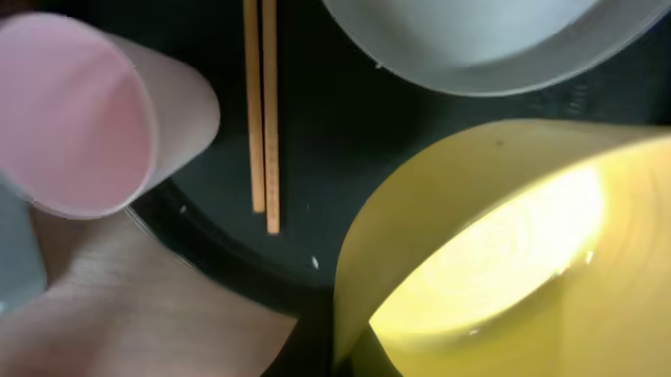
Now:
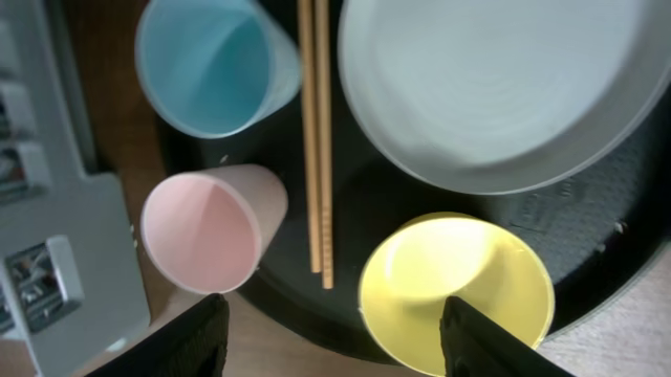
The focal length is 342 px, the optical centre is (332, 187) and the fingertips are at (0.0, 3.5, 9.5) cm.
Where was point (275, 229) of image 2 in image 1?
[201, 147]
